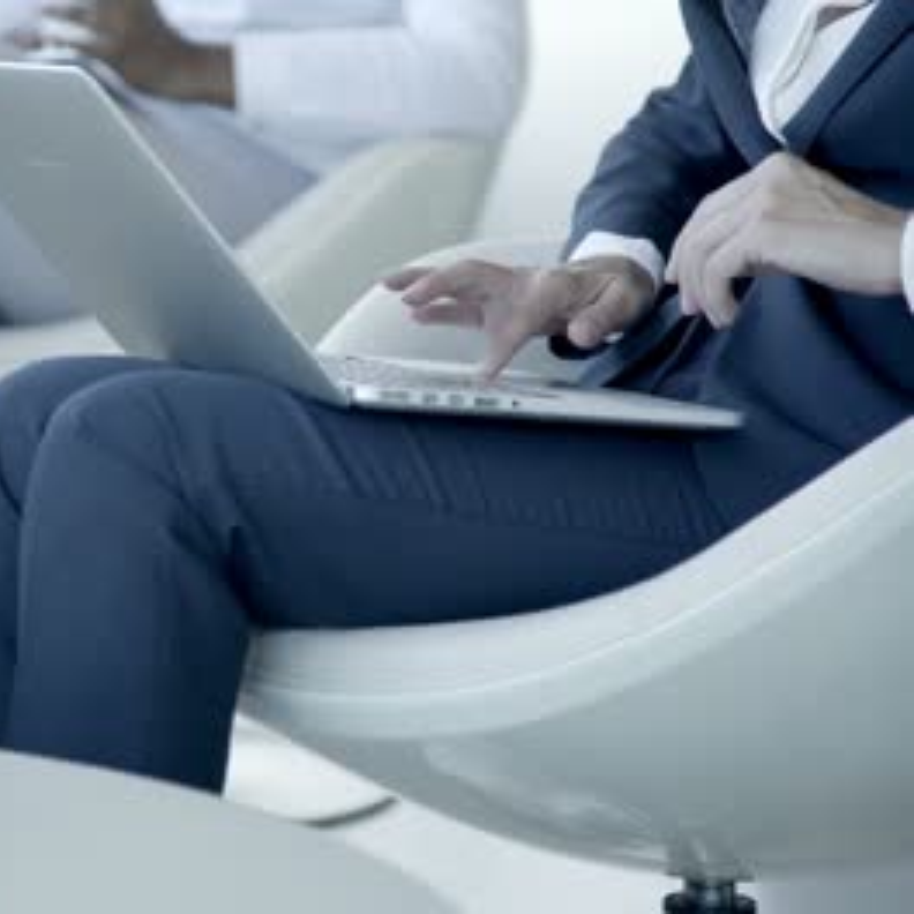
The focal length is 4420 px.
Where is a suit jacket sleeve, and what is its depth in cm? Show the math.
Location: (659, 167)
Opposite edges: (569, 251), (711, 102)
Size in the image = sqrt((711 - 569)^2 + (251 - 102)^2) = 206 px
True size ≈ 13.6 cm
Depth = focal length * true size / size in the image = 4420 * 13.6 / 206 = 291.8 cm
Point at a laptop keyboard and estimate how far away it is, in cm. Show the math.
Location: (420, 379)
Opposite edges: (320, 361), (555, 396)
Size in the image = sqrt((555 - 320)^2 + (396 - 361)^2) = 238 px
True size ≈ 14.3 cm
Depth = focal length * true size / size in the image = 4420 * 14.3 / 238 = 265.6 cm
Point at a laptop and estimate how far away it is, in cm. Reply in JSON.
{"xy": [188, 257], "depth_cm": 254.2}
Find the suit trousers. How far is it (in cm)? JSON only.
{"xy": [240, 548], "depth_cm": 256.8}
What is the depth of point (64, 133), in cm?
252.5
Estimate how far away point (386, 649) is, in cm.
256.5
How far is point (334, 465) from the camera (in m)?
2.558
